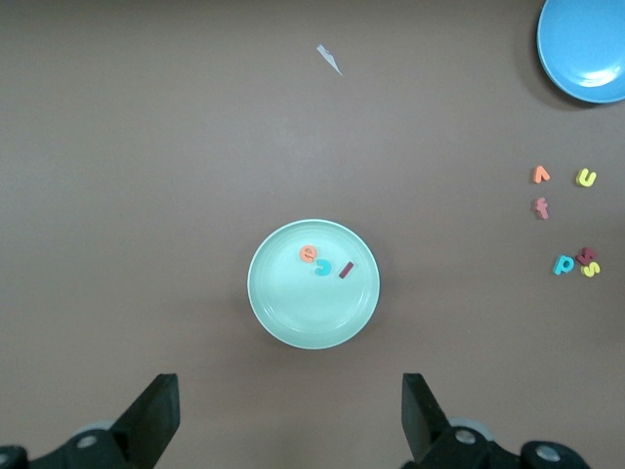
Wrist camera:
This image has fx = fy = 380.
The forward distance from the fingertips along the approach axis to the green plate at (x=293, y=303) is 42 cm.
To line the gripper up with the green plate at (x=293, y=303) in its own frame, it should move 2 cm to the left and 7 cm down.
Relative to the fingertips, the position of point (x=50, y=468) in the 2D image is lower.
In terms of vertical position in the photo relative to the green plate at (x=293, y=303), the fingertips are further down.
